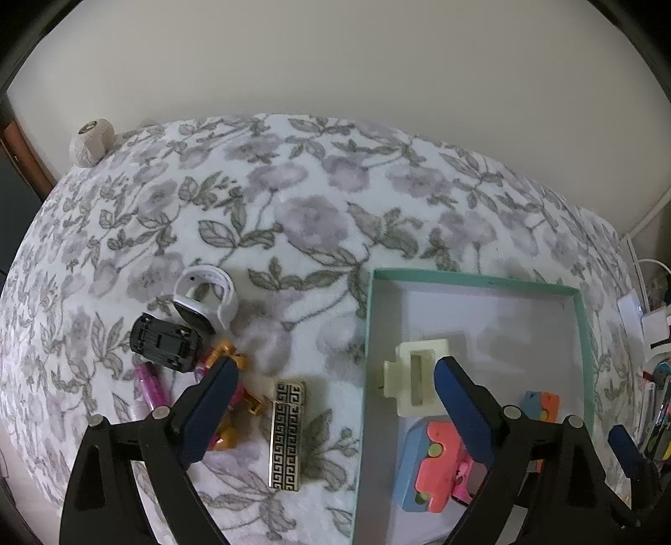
Prompt: Depth estimate for the black toy car seen at (164, 346), please. Use a full sentence.
Response: From the look of it, the black toy car seen at (164, 346) is 6.3 inches from the camera.

Prompt: Depth estimate for the spot at (485, 298), please. Use a full sentence.
Response: From the look of it, the spot at (485, 298) is 8.0 inches from the camera.

Prompt: Depth estimate for the pink pen seen at (149, 386), please. Use a full sentence.
Response: From the look of it, the pink pen seen at (149, 386) is 6.3 inches from the camera.

Prompt: Depth estimate for the patterned gold lighter seen at (287, 434), please. Use a full sentence.
Response: From the look of it, the patterned gold lighter seen at (287, 434) is 5.9 inches from the camera.

Prompt: Depth estimate for the teal-rimmed box seen at (474, 278), please. Use a full sentence.
Response: From the look of it, the teal-rimmed box seen at (474, 278) is 7.3 inches from the camera.

